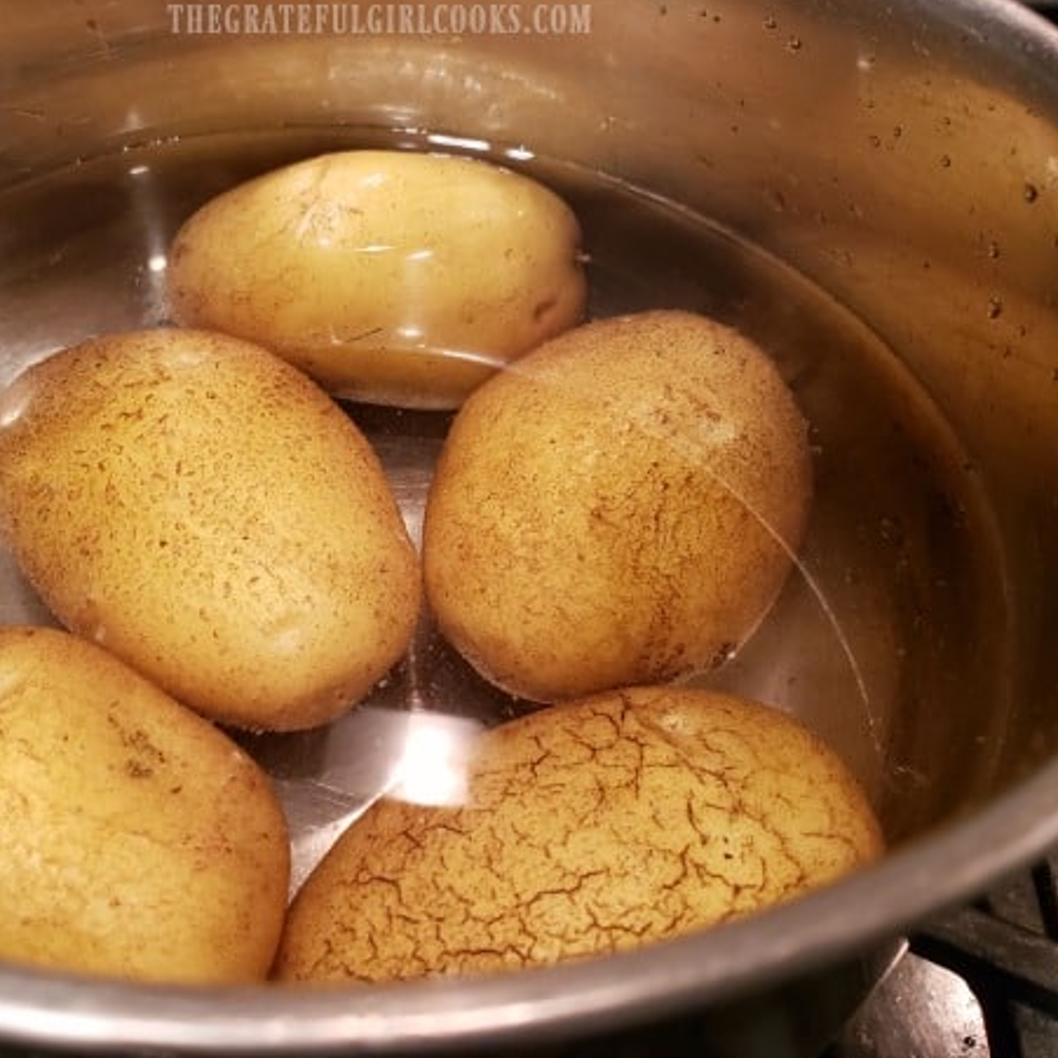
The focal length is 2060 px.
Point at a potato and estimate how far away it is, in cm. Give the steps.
Position in the image: (585, 843)
Opposite edges: (289, 923), (843, 772)
Size in pixels = √((843 − 289)² + (923 − 772)²) = 574 px
Real size ≈ 8.8 cm
Distance = focal length × real size / size in pixels = 2060 × 8.8 / 574 = 31.6 cm
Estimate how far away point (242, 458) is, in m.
0.356
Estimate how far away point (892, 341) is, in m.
0.423
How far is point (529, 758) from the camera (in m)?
0.331
